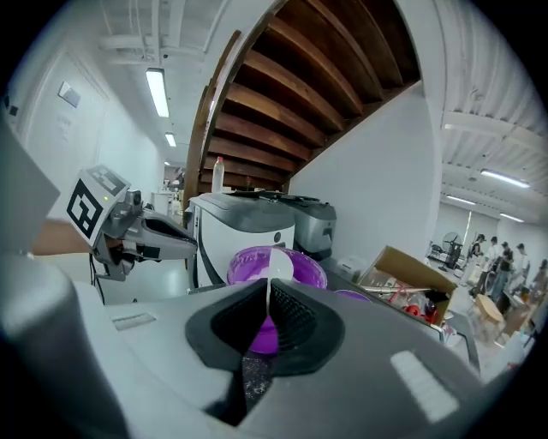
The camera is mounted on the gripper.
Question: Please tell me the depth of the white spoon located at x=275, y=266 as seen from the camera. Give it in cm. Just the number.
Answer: 12.8

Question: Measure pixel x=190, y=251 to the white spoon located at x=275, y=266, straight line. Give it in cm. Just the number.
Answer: 12.9

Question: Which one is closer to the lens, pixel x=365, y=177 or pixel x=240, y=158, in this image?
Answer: pixel x=365, y=177

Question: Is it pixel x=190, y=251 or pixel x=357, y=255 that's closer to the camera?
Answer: pixel x=190, y=251

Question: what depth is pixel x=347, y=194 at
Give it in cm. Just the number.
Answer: 122.9

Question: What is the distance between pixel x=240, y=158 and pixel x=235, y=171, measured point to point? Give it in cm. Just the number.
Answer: 23.2

